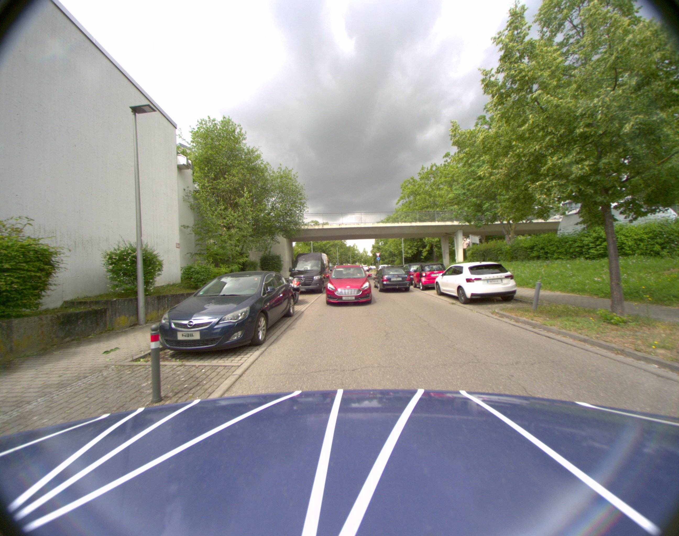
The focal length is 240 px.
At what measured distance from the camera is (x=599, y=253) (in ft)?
34.6

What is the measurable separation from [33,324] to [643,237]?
18361 millimetres

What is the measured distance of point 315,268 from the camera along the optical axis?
1569 centimetres

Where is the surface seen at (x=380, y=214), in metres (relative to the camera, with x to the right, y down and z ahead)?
(4.09, -5.76, 24.55)

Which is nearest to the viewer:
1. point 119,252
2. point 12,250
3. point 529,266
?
point 12,250

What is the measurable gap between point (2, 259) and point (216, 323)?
3.95 meters

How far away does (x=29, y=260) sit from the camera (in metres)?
4.46

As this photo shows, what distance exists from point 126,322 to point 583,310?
12.4m

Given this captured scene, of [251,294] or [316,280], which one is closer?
[251,294]

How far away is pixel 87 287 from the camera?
21.8 ft

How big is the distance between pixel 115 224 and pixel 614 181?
12923mm

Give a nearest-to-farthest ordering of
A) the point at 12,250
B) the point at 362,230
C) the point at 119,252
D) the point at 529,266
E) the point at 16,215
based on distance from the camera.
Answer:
the point at 12,250 < the point at 16,215 < the point at 119,252 < the point at 529,266 < the point at 362,230

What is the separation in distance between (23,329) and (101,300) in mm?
2775

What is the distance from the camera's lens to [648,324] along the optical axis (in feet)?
16.7

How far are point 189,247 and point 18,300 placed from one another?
1031 centimetres

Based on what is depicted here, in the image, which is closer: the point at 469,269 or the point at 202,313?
the point at 202,313

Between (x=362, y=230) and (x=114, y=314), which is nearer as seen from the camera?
(x=114, y=314)

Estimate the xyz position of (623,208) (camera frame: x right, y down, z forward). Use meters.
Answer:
(6.05, -1.31, 5.09)

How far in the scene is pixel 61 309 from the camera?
5.94 m

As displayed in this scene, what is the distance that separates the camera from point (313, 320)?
24.6 feet

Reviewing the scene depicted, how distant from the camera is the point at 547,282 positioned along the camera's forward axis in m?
10.3

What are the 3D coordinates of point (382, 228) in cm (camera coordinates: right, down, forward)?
(436, -439, 2478)

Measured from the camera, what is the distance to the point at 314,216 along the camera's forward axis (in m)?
23.9
